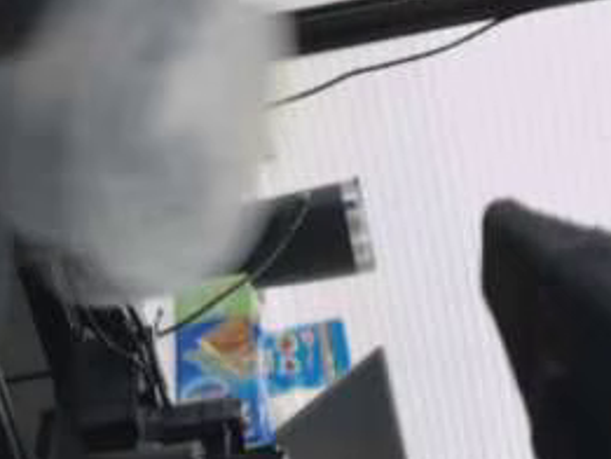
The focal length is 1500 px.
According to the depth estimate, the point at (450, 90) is 45.3 in from the camera.
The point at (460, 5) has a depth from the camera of 31.2 in.
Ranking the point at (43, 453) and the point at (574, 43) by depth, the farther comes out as the point at (574, 43).
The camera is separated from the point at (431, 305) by 50.0 in.
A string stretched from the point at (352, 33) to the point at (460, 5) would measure 2.3 in.
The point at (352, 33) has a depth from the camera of 31.1 in.
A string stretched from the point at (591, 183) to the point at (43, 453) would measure 25.0 in.
